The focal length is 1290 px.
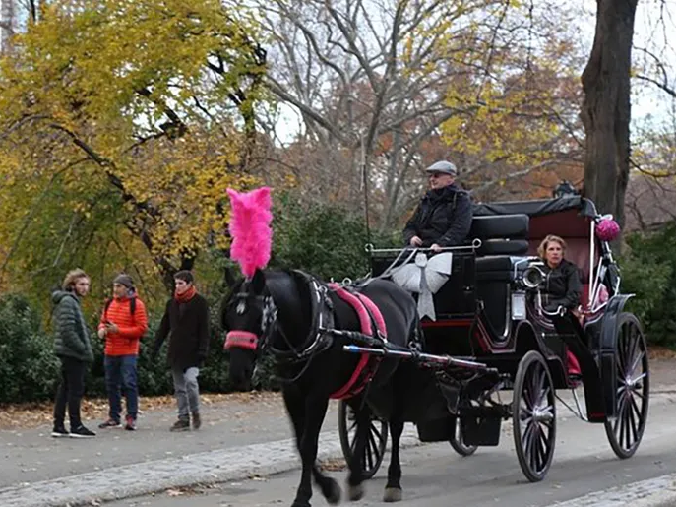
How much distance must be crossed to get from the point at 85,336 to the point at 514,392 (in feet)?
18.5

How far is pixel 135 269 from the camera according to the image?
27.8 meters

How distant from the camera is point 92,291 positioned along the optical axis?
27.0 metres

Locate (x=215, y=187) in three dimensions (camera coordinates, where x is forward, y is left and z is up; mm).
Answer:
(24301, 2297, 1242)

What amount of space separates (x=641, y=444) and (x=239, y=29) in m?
14.7

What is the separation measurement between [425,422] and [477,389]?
79 centimetres

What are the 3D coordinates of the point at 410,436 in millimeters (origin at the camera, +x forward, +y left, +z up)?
(13967, -784, -1972)

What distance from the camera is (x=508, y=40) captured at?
2900cm

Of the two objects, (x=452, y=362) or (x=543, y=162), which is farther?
(x=543, y=162)

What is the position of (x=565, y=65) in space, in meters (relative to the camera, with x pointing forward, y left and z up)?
(36.49, -6.37, 5.27)

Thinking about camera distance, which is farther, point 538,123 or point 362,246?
point 538,123

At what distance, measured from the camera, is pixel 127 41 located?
24982mm

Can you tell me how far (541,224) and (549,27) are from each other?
64.8 ft

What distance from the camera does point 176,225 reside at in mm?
24606

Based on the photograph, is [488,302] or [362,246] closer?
[488,302]

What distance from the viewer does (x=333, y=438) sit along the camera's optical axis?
13762 millimetres

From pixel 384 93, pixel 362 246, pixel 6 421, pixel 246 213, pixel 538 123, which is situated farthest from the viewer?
pixel 538 123

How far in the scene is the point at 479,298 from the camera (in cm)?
1106

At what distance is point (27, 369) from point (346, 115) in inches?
901

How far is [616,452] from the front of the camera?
12.4 meters

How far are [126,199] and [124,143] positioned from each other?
1.20 meters

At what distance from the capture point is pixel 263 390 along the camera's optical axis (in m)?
20.3

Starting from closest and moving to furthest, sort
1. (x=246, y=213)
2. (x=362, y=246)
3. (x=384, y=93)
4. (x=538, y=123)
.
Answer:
(x=246, y=213), (x=362, y=246), (x=384, y=93), (x=538, y=123)
